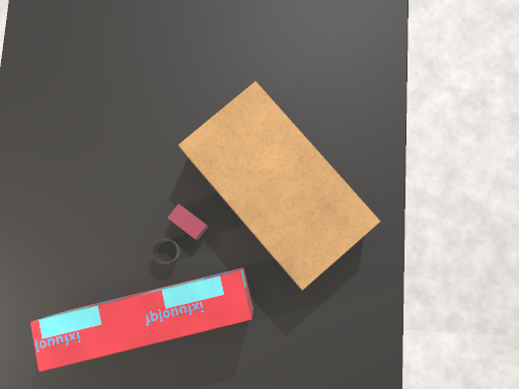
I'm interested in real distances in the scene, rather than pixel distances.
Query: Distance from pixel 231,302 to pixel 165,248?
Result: 15.4 cm
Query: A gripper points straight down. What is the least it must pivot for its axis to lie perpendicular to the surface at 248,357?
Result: 0 deg
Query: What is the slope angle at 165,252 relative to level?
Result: 1 deg
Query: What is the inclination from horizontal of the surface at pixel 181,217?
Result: 0 deg
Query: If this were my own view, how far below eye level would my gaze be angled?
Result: 83 deg
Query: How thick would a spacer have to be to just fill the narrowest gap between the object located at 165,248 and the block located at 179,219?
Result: 2.0 cm
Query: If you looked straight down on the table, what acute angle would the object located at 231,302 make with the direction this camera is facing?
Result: 77 deg
